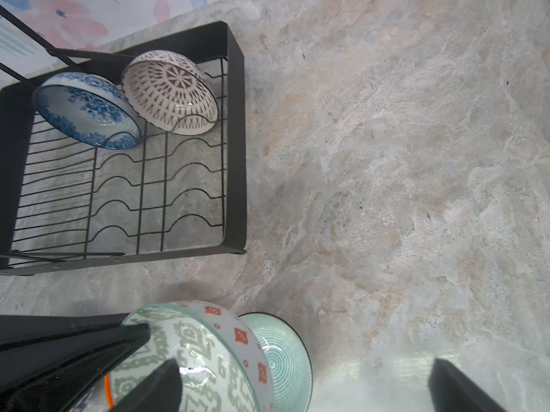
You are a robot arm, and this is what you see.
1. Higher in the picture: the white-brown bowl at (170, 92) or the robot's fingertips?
The white-brown bowl at (170, 92)
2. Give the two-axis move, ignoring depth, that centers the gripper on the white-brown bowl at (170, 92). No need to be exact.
Left 7in, up 3in
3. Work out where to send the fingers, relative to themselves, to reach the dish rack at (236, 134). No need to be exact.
Left 3in, up 1in, forward 11in
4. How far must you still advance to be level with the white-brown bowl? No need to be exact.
14in
